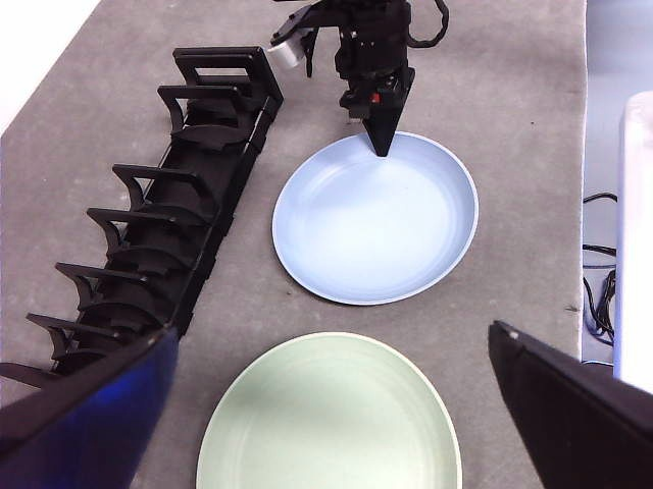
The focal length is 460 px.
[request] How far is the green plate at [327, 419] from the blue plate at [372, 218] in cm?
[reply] 19.5 centimeters
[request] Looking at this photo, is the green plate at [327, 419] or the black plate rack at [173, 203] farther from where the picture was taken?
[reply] the black plate rack
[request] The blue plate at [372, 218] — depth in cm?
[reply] 46.5 centimeters
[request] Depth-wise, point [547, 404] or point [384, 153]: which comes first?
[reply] point [547, 404]
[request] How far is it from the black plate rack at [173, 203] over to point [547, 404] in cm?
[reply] 47.6 centimeters
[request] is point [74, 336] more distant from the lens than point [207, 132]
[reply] no
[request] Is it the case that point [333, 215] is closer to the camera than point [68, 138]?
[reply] yes
